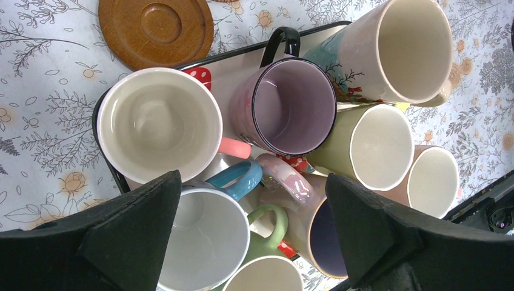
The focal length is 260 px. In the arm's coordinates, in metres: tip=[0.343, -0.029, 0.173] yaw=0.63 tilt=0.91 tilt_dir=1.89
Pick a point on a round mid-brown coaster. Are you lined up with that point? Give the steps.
Round mid-brown coaster: at (157, 31)
Going straight down, the gripper lands at: (204, 161)
Error right in the image ≈ -0.050 m
Error up in the image ≈ 0.135 m
Image right, in the arm's axes = (cos(yaw), sin(yaw)) = (cos(0.63), sin(0.63)) = (0.808, 0.589)
Image up, in the arm's axes = (-sin(yaw), cos(yaw)) = (-0.589, 0.808)
Move = error right × image right + error up × image up = -0.050 × (0.808, 0.589) + 0.135 × (-0.589, 0.808) = (-0.120, 0.080) m
Target = tip + move = (0.343, -0.029) + (-0.120, 0.080) = (0.223, 0.051) m
Length of the move = √((-0.120)² + 0.080²) = 0.144 m
Lined up (within 0.02 m)? 0.144 ≥ 0.02, so no
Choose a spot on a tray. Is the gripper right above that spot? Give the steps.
Tray: at (225, 69)
Going straight down, the gripper lands at: (204, 161)
Error right in the image ≈ 0.022 m
Error up in the image ≈ 0.104 m
Image right, in the arm's axes = (cos(yaw), sin(yaw)) = (cos(0.63), sin(0.63)) = (0.808, 0.589)
Image up, in the arm's axes = (-sin(yaw), cos(yaw)) = (-0.589, 0.808)
Move = error right × image right + error up × image up = 0.022 × (0.808, 0.589) + 0.104 × (-0.589, 0.808) = (-0.043, 0.097) m
Target = tip + move = (0.343, -0.029) + (-0.043, 0.097) = (0.300, 0.068) m
Length of the move = √((-0.043)² + 0.097²) = 0.106 m
Lined up (within 0.02 m)? 0.106 ≥ 0.02, so no
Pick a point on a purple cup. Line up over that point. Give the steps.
Purple cup: at (282, 101)
Going straight down, the gripper lands at: (204, 161)
Error right in the image ≈ 0.092 m
Error up in the image ≈ 0.072 m
Image right, in the arm's axes = (cos(yaw), sin(yaw)) = (cos(0.63), sin(0.63)) = (0.808, 0.589)
Image up, in the arm's axes = (-sin(yaw), cos(yaw)) = (-0.589, 0.808)
Move = error right × image right + error up × image up = 0.092 × (0.808, 0.589) + 0.072 × (-0.589, 0.808) = (0.032, 0.112) m
Target = tip + move = (0.343, -0.029) + (0.032, 0.112) = (0.375, 0.083) m
Length of the move = √(0.032² + 0.112²) = 0.116 m
Lined up before the move (within 0.02 m)? 0.116 ≥ 0.02, so no
